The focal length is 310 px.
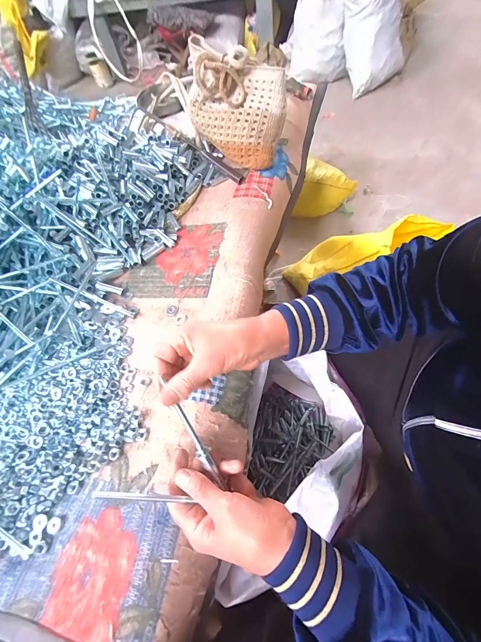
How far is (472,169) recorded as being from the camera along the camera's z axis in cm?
127.6

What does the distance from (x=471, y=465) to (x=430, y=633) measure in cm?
13.0

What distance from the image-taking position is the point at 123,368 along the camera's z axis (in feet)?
1.398

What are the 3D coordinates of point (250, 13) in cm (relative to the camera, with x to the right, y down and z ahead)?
(5.7, -171.0, 170.1)

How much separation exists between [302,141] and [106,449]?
73.2cm

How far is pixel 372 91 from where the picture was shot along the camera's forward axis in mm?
1856

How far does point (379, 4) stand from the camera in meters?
1.563

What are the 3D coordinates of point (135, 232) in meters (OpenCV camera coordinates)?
(-0.188, -0.157, 0.546)

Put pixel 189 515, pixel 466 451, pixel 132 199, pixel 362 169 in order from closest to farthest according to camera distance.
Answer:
pixel 466 451
pixel 189 515
pixel 132 199
pixel 362 169

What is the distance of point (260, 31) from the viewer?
5.662ft

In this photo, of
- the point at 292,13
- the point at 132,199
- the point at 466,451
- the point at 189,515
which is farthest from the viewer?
the point at 292,13

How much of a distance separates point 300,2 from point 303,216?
138.6 centimetres

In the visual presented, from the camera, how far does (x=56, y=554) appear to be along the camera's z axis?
32.1cm

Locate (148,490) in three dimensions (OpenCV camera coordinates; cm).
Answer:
(-10.0, 18.4, 33.1)

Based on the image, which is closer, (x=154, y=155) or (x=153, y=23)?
(x=154, y=155)

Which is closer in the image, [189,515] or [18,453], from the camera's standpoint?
[189,515]

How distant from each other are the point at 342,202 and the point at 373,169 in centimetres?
48.6

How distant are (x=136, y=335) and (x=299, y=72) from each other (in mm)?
2302

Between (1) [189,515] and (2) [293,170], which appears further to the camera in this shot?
(2) [293,170]

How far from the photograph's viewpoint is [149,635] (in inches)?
10.55

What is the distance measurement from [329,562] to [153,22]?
2518 mm

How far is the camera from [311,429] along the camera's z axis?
0.734m

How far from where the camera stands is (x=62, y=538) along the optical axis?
12.91 inches
